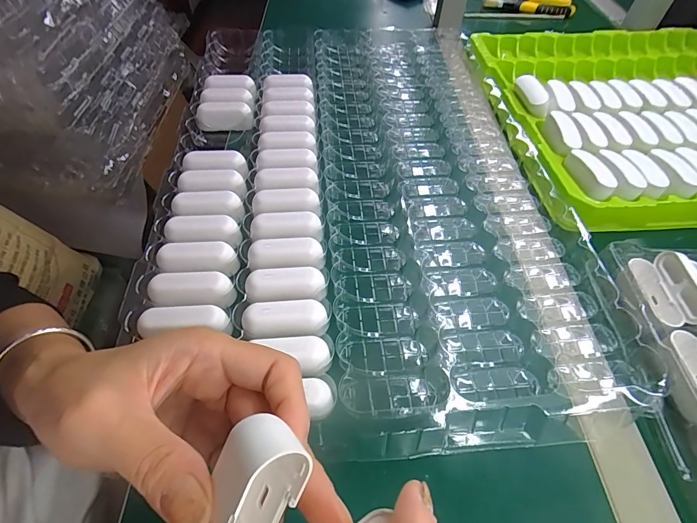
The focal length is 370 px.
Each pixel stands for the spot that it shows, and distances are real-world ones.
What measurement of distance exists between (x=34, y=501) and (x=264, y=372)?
240mm

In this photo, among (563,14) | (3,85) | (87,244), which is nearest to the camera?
(3,85)

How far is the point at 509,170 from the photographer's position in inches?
16.52

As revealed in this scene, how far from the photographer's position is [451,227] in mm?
365

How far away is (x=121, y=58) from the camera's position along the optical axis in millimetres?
812

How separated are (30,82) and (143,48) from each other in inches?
15.09

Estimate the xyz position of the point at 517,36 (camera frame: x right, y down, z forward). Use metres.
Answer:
(0.257, -0.343, 0.569)

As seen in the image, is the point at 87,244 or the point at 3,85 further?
the point at 87,244

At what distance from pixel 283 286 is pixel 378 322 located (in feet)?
0.266

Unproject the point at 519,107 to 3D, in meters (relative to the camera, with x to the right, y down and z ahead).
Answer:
(0.215, -0.193, 0.468)

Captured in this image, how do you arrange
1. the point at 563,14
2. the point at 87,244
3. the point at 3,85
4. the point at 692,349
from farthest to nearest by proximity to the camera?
1. the point at 87,244
2. the point at 563,14
3. the point at 3,85
4. the point at 692,349

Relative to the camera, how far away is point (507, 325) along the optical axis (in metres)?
0.305

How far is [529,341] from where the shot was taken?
0.298 meters

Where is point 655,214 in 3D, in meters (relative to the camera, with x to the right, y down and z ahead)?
(0.306, -0.047, 0.372)

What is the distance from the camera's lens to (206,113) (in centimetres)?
43.4

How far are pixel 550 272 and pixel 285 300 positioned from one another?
23.6 cm

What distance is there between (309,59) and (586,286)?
1.551ft

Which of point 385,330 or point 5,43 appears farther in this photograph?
point 5,43

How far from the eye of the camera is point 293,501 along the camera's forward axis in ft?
0.415

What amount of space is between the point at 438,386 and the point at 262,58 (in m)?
0.475

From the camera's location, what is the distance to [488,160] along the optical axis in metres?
0.430

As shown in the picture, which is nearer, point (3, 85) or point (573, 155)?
point (573, 155)

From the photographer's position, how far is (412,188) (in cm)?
39.4
